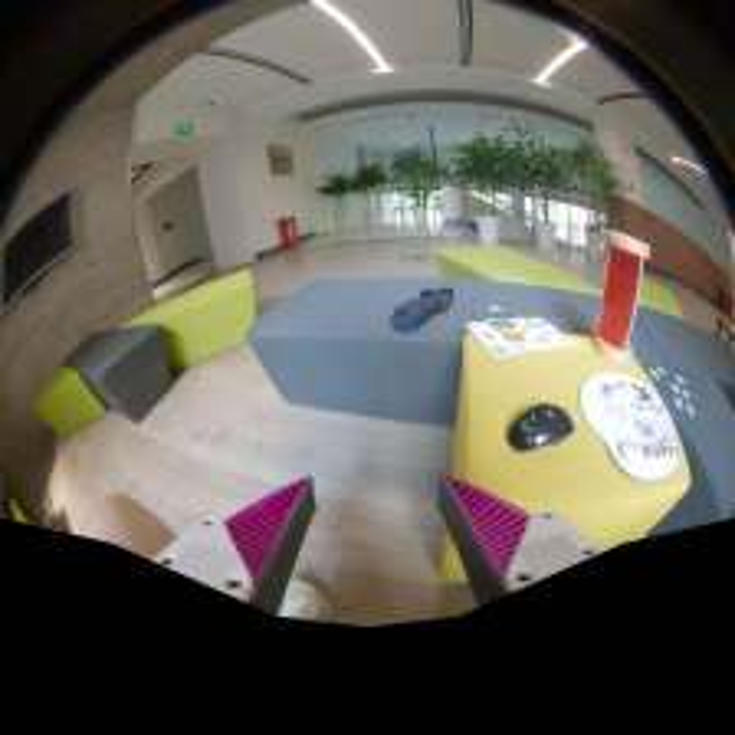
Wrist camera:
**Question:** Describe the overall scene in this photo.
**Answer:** A gripper with two jaws faces a bright indoor lounge with a light wood-look floor and low, block-shaped seats in several colours. A few small items rest on the nearer surfaces. Tall leafy plants stand in the background near a glazed area.

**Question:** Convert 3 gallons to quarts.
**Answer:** 12 quarts

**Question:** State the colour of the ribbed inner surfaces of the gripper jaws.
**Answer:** The ribbed inner surfaces are magenta.

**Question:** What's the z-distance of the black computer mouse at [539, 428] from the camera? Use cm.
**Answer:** The distance between the lens and the black computer mouse at [539, 428] is 29.9 centimeters.

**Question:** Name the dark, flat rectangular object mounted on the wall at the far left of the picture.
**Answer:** A wall-mounted screen

